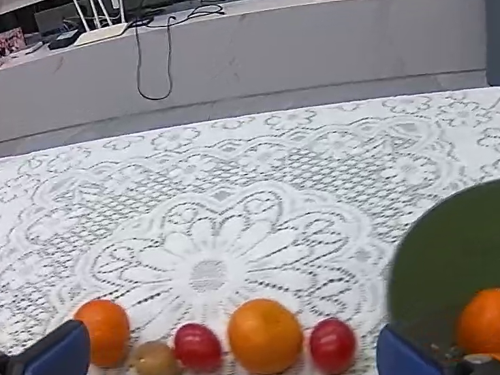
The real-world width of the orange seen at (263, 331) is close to 4.5 centimetres.
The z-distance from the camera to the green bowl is 27.2 centimetres.
